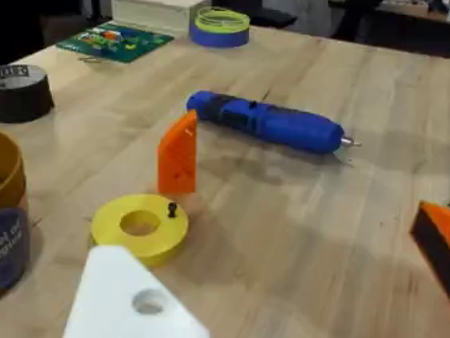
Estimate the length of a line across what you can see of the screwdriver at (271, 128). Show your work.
True span ~ 4.4 cm
Edge pixels: (268, 141), (277, 106)
Apparent span = sqrt((277 - 268)**2 + (141 - 106)**2) = 36 px
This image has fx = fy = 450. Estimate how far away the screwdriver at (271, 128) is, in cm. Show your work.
Distance = focal length * true span / apparent span = 450 * 4.4 / 36 = 55.0 cm
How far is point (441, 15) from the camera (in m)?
1.47
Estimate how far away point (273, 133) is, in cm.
55.3
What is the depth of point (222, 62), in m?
0.80
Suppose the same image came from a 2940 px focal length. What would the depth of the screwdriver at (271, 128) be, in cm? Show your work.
Distance = focal length * true span / apparent span = 2940 * 4.4 / 36 = 359.3 cm
